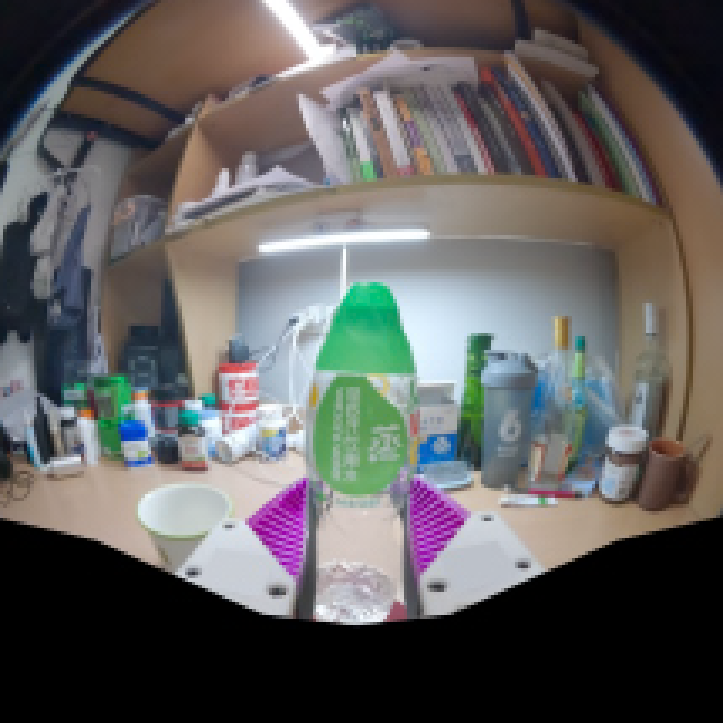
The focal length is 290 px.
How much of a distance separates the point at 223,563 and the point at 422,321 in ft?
2.208

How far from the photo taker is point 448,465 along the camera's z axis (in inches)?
17.64

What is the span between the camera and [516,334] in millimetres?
627

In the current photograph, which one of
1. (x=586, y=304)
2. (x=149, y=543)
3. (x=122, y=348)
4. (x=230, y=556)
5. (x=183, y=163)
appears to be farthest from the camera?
(x=122, y=348)

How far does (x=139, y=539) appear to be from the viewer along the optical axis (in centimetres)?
22.4

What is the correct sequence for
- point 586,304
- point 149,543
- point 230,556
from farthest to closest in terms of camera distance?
point 586,304 > point 149,543 > point 230,556

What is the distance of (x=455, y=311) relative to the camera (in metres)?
0.667

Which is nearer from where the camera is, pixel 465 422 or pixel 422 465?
pixel 422 465

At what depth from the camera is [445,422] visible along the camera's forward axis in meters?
0.478

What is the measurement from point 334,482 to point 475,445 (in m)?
0.449

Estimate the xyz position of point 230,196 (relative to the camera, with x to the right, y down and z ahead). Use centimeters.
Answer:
(-17.4, -21.9, 31.8)

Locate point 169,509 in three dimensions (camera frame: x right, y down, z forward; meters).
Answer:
(-0.191, 0.150, 0.219)

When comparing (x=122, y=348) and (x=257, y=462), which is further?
(x=122, y=348)

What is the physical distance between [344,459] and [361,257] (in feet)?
2.228

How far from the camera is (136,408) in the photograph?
473mm

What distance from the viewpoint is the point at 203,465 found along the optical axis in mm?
455

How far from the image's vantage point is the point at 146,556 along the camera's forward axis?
0.199 metres

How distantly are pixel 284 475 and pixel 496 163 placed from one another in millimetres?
620

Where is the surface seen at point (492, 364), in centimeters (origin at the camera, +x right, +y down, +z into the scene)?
(20.0, 0.5, 41.8)

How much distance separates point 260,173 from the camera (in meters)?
0.766

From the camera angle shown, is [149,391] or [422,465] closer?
[422,465]

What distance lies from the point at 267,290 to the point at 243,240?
0.806 feet

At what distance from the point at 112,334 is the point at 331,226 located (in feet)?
2.389
